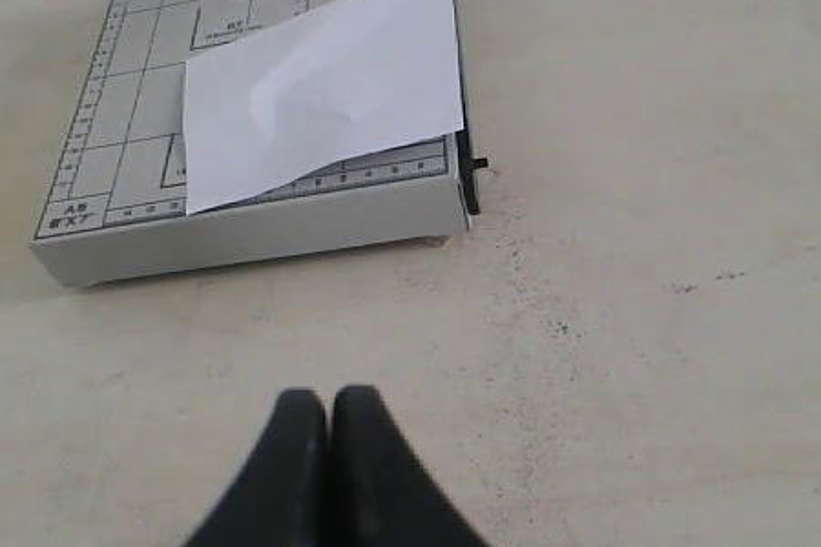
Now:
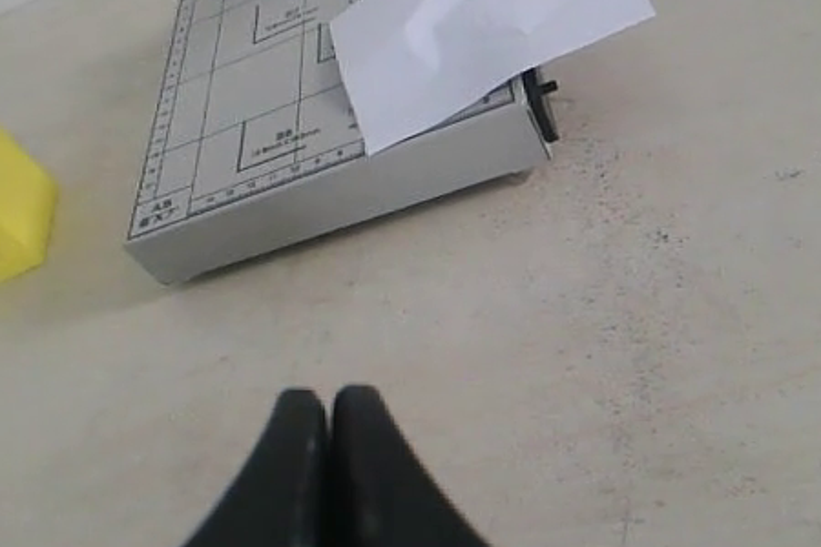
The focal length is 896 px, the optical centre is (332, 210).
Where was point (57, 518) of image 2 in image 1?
out of view
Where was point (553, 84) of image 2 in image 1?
[484, 161]
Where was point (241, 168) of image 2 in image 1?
[165, 185]
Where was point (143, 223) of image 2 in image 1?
[53, 224]
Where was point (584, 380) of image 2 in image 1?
[473, 459]
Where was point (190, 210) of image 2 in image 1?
[106, 220]
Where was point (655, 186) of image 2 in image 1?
[562, 276]
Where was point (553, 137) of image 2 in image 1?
[476, 210]
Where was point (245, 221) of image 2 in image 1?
[161, 240]
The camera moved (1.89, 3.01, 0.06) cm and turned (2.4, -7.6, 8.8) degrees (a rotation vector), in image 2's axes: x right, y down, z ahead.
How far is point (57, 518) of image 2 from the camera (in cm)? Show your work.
Match in image 1: out of view, so can't triangulate
Estimated depth ≈ 35.2 cm
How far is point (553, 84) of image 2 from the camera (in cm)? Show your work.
Match in image 1: (484, 161)
Lens distortion: small
Without the rotation = (484, 161) rotated by (-2.4, 7.6, -8.8) degrees = (602, 165)
Shift in y = 165 - 84 = 81 px
Pixels from centre = 165 - 210 = -45 px
Depth = (focal length × move down - pixels from centre × move ahead) / shift = (896 × 3.01 - (-45) × 0.06) / 81 = (2696.96 - (-2.7)) / 81 = 2699.66 / 81 = 33.3 cm
